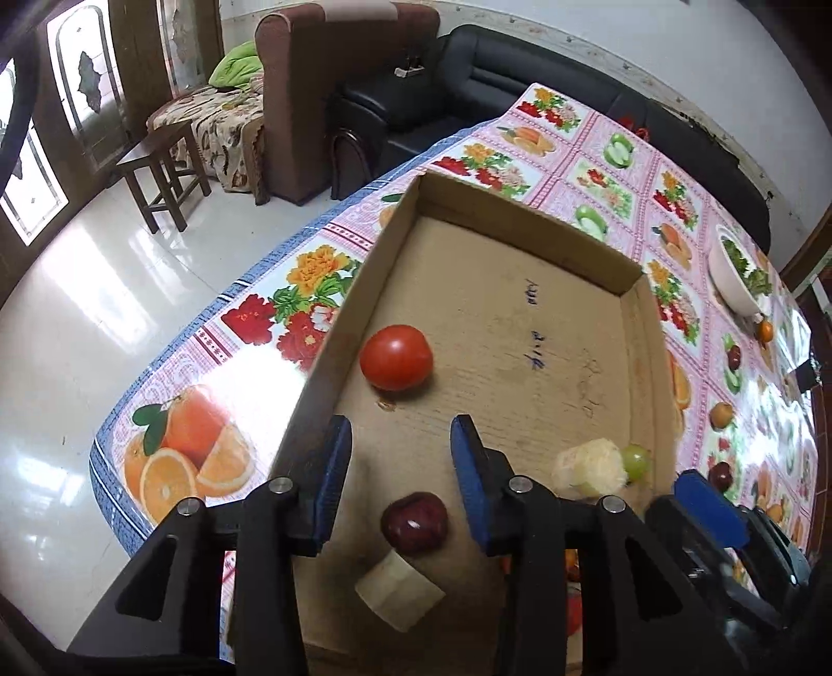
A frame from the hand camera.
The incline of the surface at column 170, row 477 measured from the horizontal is 2°.
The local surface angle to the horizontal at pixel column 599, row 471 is 4°.
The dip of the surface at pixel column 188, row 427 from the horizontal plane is 2°.
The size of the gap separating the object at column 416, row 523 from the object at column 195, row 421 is 9.5 centimeters.
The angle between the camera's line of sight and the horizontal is 60°.
